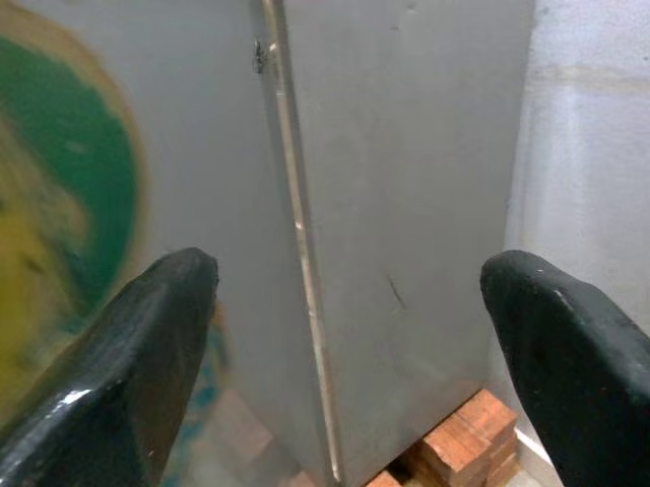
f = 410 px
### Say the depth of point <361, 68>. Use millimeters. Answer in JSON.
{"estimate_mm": 417}

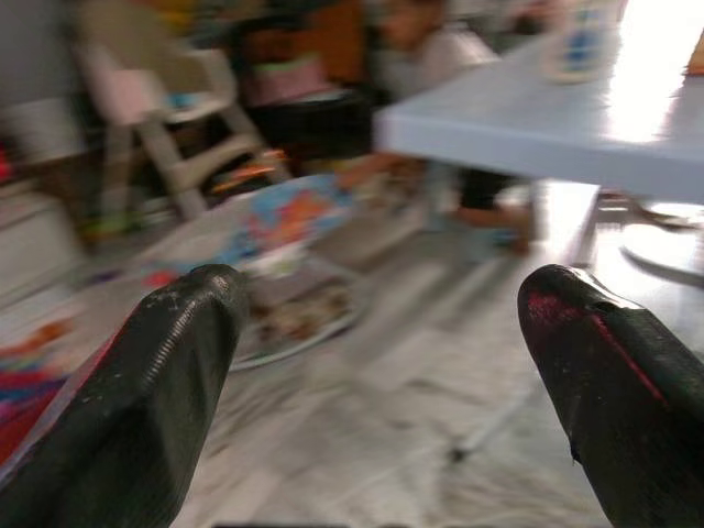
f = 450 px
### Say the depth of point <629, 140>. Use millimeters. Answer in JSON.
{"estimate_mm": 396}

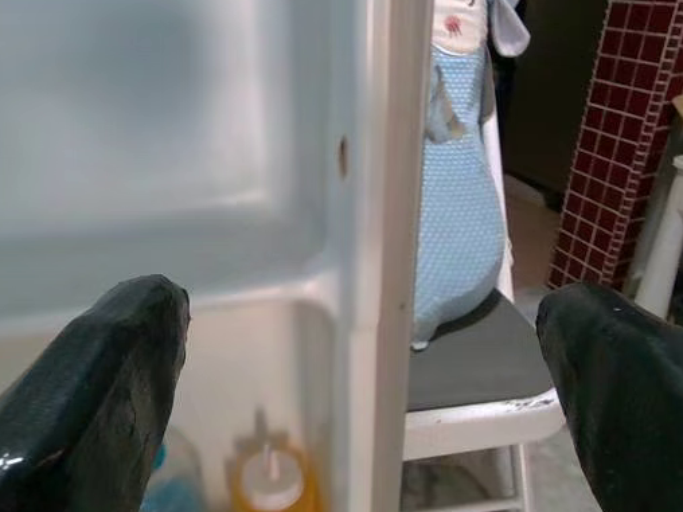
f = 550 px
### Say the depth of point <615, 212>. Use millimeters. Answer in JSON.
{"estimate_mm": 1175}

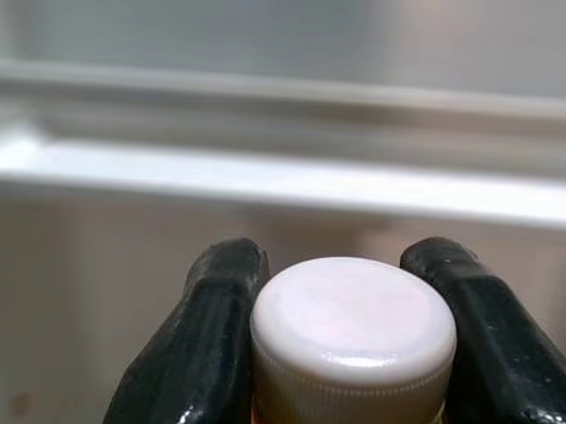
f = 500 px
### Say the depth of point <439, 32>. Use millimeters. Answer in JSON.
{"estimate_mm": 228}

